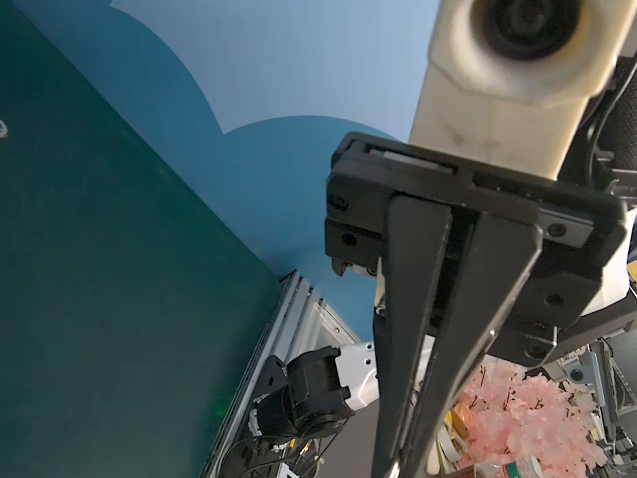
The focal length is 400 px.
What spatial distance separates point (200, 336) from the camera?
52.9 centimetres

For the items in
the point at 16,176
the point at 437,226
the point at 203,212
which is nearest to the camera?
the point at 437,226

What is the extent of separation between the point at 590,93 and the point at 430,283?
61 mm

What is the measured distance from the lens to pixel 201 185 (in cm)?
72.6

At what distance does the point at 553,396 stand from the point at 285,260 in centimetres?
68.0

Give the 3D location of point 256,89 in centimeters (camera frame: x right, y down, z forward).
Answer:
(-9.2, -20.7, 64.8)

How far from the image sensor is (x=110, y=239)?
1.675 feet

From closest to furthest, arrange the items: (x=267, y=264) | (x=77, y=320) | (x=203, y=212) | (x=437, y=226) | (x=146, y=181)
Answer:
(x=437, y=226)
(x=77, y=320)
(x=146, y=181)
(x=203, y=212)
(x=267, y=264)

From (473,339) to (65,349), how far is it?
1.362 ft

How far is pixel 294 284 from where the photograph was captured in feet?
2.438

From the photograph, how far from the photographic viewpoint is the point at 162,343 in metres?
0.483

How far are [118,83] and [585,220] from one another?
0.688m

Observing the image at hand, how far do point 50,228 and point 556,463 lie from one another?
1.009 m

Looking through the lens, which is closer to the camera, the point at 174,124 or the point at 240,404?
the point at 240,404

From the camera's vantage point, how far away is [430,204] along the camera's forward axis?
133 mm

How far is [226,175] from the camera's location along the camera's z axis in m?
0.714

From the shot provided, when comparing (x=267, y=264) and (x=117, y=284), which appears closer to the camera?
(x=117, y=284)

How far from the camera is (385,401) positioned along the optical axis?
4.37 inches

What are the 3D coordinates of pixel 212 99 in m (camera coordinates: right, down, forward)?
(-0.162, -0.196, 0.667)

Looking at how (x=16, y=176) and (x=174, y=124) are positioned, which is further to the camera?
(x=174, y=124)

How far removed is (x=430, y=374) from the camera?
0.110 metres

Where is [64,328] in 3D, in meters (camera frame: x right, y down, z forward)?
(-0.248, 0.085, 0.413)

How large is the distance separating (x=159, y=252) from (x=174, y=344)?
0.405 ft
